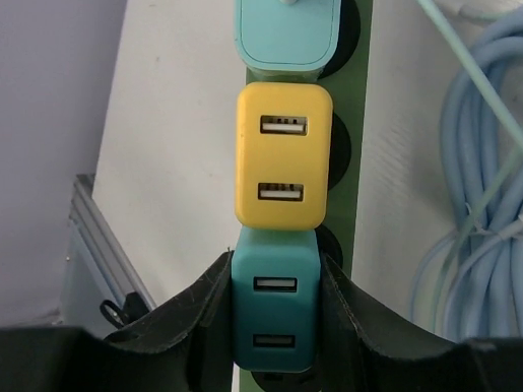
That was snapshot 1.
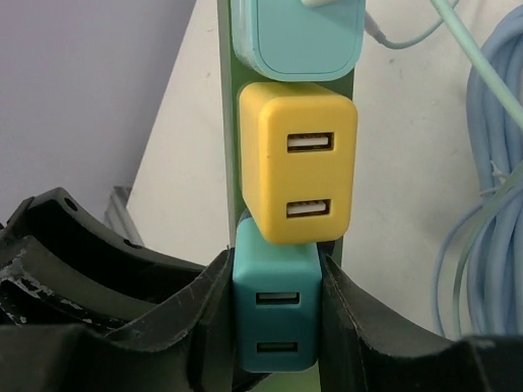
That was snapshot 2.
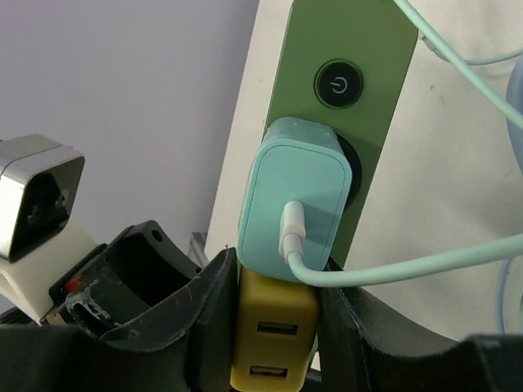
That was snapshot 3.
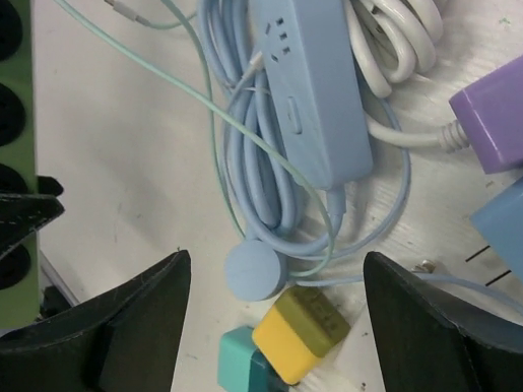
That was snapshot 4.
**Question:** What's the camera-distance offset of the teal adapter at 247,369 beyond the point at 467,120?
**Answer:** approx. 11.0 cm

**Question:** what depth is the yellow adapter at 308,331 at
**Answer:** approx. 21.7 cm

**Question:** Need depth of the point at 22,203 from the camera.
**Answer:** approx. 23.3 cm

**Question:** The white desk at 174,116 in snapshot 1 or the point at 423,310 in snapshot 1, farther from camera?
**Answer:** the white desk at 174,116 in snapshot 1

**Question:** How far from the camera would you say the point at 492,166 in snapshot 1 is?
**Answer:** approx. 16.5 cm

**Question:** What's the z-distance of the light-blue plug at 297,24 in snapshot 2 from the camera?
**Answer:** approx. 10.0 cm

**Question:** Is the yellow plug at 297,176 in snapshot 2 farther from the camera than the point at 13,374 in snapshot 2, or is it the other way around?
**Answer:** the yellow plug at 297,176 in snapshot 2

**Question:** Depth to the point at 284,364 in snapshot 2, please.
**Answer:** approx. 11.8 cm

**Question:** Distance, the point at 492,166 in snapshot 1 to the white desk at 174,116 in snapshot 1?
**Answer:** approx. 27.7 cm

